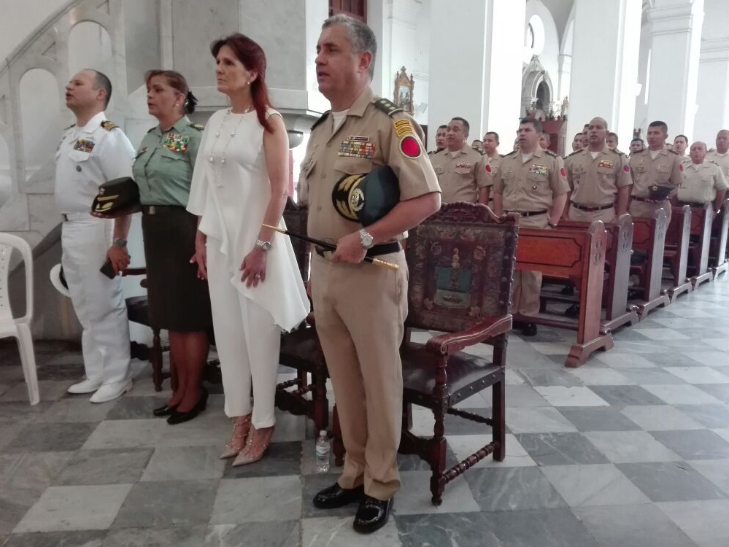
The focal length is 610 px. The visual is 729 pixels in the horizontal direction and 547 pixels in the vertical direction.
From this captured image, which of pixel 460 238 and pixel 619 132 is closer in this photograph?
pixel 460 238

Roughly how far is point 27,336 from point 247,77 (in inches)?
75.7

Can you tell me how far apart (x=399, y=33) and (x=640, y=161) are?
6.64 m

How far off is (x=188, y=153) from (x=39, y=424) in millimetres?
1487

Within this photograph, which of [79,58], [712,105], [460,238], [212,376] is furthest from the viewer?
[712,105]

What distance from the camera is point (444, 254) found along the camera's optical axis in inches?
99.9

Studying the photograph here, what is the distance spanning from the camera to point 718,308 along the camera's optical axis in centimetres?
579

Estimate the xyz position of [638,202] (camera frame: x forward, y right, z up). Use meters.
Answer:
(6.82, 3.09, 0.80)

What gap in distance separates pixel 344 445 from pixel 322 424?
1.33 feet

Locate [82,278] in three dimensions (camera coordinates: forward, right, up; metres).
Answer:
(3.19, -1.48, -0.03)

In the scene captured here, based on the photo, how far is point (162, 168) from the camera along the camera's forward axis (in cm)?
273

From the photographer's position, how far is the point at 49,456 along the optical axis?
102 inches

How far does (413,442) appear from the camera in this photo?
90.3 inches

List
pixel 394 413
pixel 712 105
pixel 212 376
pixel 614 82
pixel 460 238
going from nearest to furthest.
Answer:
1. pixel 394 413
2. pixel 460 238
3. pixel 212 376
4. pixel 614 82
5. pixel 712 105

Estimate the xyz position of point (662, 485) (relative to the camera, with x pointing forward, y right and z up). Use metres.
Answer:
(2.39, 1.18, -0.84)

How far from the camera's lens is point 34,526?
209 centimetres

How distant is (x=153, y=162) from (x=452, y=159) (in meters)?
3.47

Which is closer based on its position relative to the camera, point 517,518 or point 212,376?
point 517,518

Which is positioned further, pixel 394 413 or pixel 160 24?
pixel 160 24

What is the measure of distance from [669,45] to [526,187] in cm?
785

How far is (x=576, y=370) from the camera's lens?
3.84 metres

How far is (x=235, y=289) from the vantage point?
244 centimetres

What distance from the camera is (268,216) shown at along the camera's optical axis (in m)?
2.26
